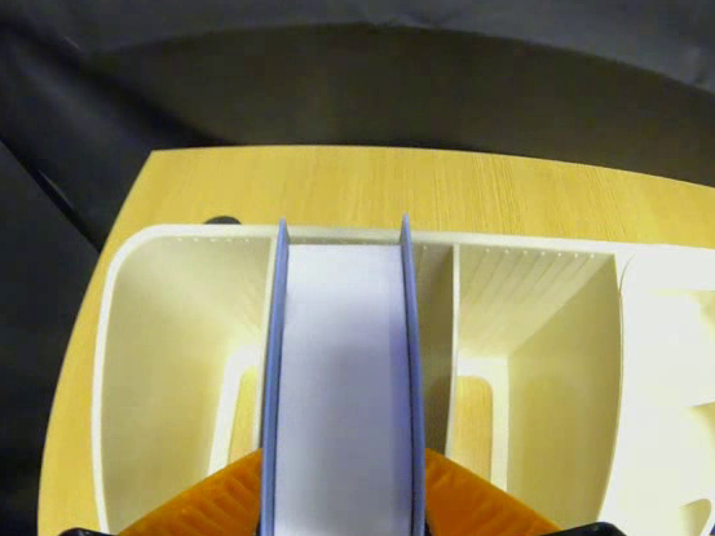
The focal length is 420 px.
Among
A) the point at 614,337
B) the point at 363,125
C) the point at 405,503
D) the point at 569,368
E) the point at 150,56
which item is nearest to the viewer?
the point at 405,503

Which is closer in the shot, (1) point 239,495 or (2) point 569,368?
(1) point 239,495

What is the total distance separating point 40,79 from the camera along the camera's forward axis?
0.352m

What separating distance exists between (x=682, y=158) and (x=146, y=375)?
0.639 m

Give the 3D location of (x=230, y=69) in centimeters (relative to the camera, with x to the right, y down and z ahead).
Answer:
(-13.1, -23.8, 36.8)

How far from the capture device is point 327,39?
0.334 meters

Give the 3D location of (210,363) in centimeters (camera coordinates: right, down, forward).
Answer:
(-11.8, 8.7, 30.4)

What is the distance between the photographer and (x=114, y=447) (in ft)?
0.551

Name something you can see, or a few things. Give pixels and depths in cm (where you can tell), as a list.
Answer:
- book (343, 452): 9.7 cm
- white bookshelf (436, 372)
- wooden table (426, 182): 44.4 cm

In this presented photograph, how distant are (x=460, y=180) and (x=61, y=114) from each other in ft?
1.754

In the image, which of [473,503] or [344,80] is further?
[344,80]

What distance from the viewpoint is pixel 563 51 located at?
1.029ft

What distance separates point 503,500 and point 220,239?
0.581 ft

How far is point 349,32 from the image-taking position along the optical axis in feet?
1.076

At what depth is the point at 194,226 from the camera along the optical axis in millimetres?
199

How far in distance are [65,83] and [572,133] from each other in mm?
630

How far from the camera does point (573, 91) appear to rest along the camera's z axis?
35.6cm

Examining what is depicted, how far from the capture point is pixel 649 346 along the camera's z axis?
171mm
